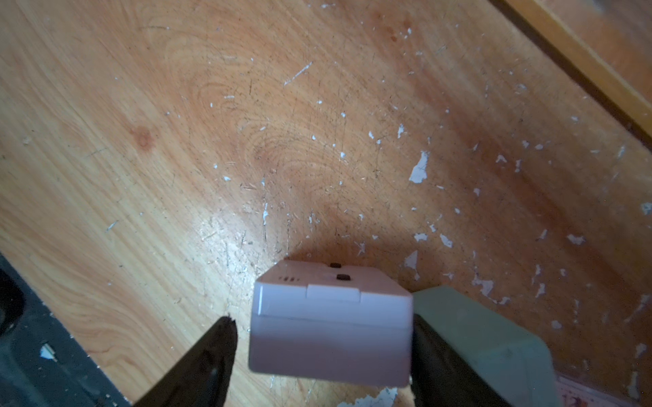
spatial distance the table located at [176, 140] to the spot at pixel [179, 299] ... 0.095 m
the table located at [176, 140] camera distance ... 0.145 m
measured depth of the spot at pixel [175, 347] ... 0.146 m
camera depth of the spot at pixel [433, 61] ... 0.141 m
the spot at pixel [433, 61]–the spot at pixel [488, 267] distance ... 0.123 m
